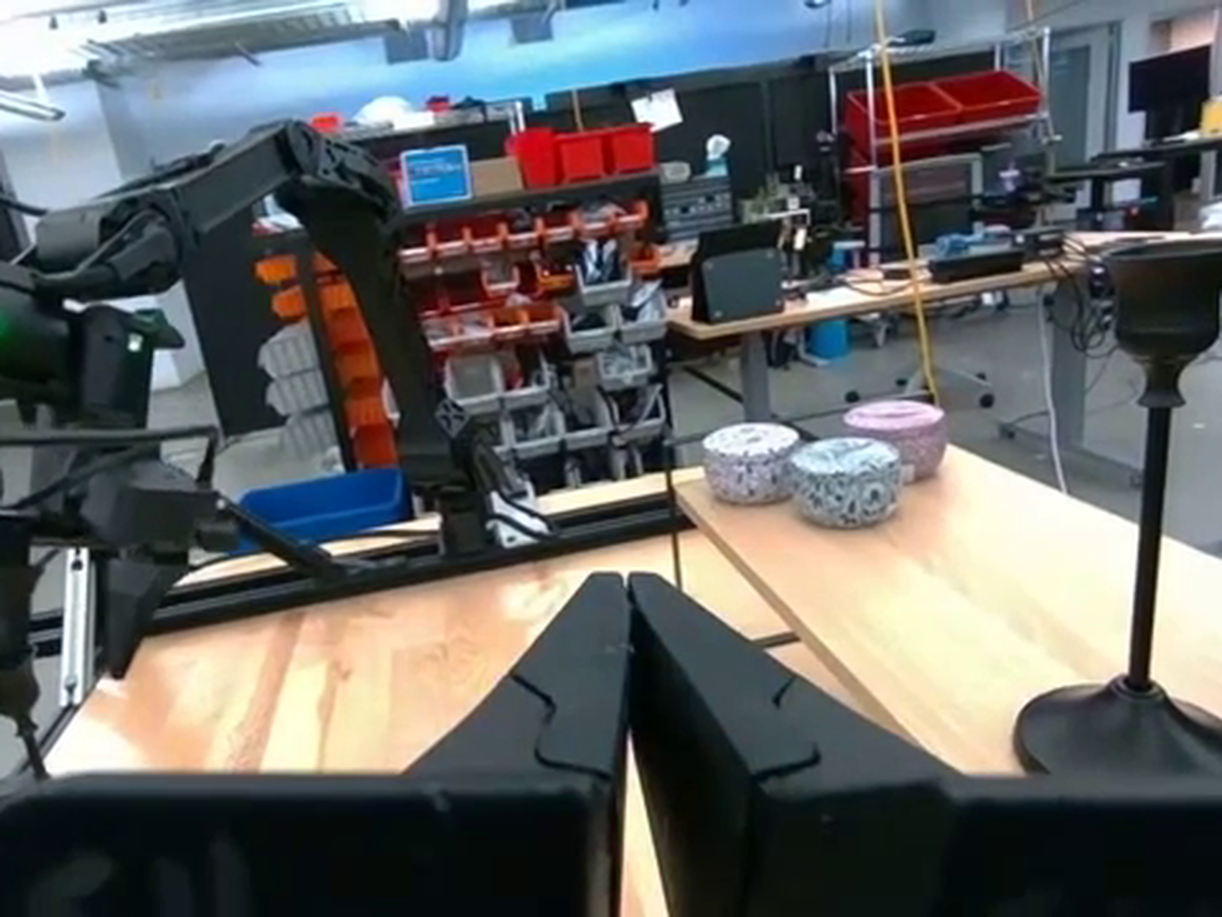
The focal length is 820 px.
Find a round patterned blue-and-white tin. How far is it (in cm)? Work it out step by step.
Position in the image: (849, 469)
Opposite edges: (793, 483), (902, 483)
Size in the image = 902 − 793 = 109 px
Actual size ≈ 6.0 cm
Depth = focal length × actual size / size in the image = 820 × 6.0 / 109 = 45.1 cm
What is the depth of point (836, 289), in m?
2.716
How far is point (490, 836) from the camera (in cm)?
3.5
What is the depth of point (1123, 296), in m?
0.227
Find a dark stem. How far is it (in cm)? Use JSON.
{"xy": [1159, 416], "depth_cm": 23.8}
